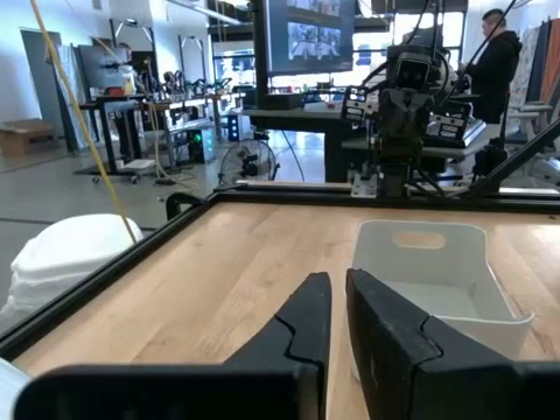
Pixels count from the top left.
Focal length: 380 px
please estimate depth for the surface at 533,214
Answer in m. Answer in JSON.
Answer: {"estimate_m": 0.671}
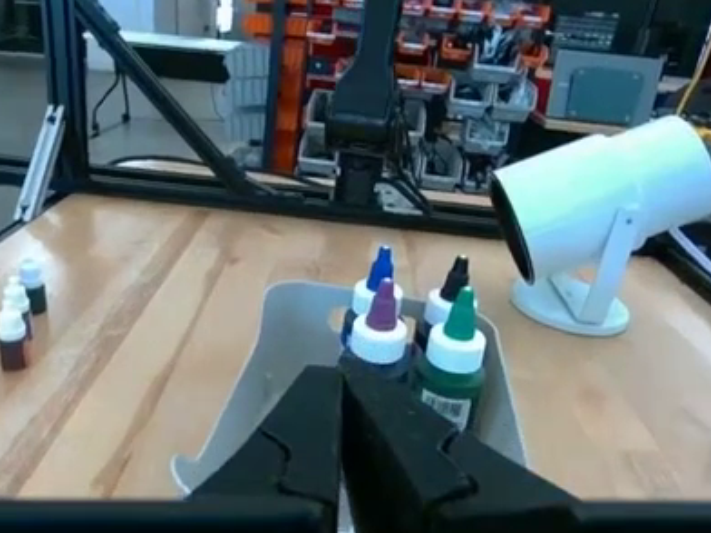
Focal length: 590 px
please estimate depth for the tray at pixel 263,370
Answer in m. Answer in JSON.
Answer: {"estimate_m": 0.365}
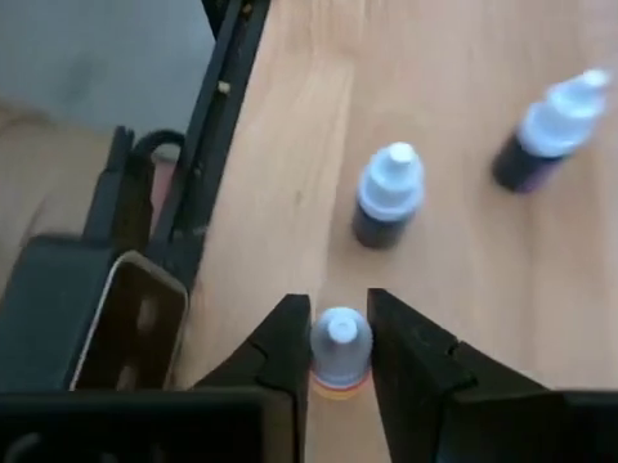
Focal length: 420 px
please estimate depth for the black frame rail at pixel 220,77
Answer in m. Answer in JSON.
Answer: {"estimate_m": 0.182}
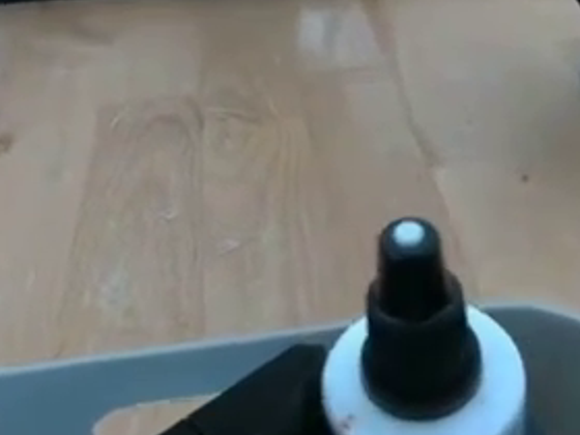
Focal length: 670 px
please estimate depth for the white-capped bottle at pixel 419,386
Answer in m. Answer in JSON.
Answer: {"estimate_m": 0.080}
